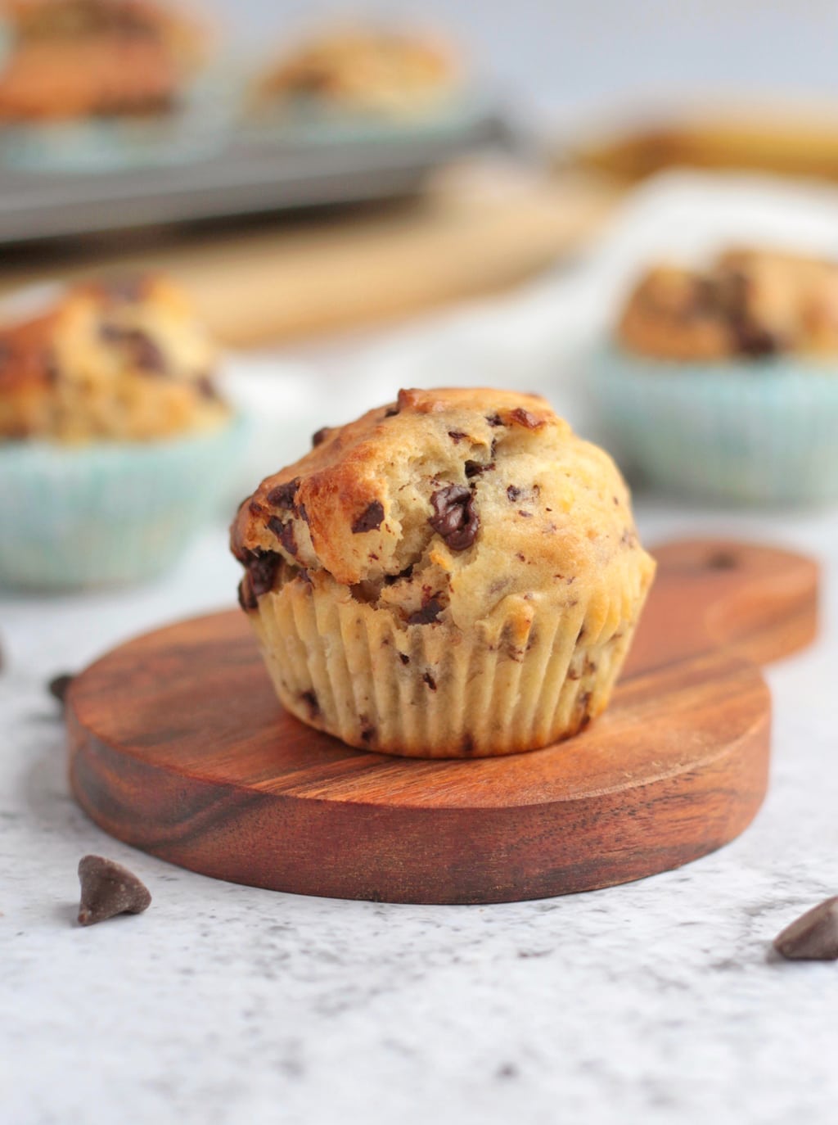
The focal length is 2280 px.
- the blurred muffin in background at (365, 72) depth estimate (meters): 0.822
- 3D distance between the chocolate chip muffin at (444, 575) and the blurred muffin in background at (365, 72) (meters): 0.502
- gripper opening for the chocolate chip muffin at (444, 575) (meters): 0.065
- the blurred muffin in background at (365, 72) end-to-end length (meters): 0.073
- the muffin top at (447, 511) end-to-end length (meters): 0.062
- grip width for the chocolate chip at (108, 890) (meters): 0.010
